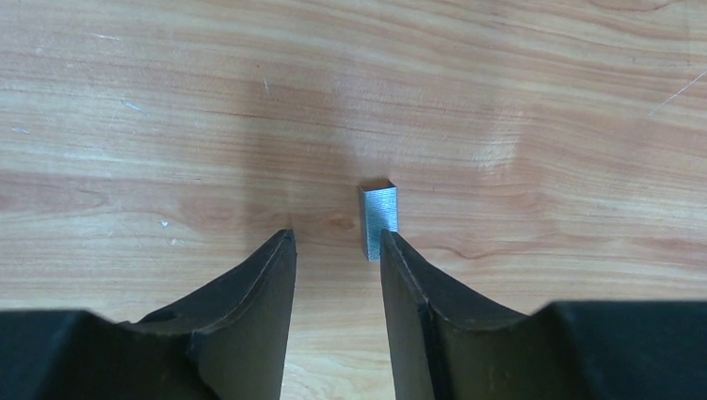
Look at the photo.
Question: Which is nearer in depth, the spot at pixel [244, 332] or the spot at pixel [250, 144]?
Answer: The spot at pixel [244, 332] is nearer.

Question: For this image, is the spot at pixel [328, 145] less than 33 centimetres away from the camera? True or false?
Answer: True

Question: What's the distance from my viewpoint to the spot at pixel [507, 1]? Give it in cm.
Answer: 14.2 centimetres.

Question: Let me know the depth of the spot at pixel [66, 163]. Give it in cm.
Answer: Approximately 12.3 centimetres.

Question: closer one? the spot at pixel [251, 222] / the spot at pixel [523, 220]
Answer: The spot at pixel [251, 222] sits closer.

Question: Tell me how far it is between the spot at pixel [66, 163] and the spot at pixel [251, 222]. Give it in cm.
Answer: My estimate is 6.1 centimetres.

